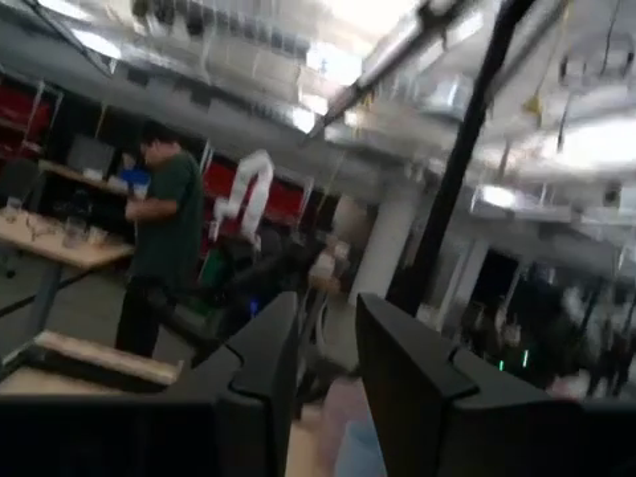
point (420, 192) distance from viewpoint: 16.8 feet
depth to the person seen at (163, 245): 6.2 feet
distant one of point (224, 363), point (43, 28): Point (43, 28)
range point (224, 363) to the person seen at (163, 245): 6.4 feet
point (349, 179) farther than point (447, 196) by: 13.5 feet
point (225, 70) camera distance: 13.6 feet
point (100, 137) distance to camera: 14.2 feet
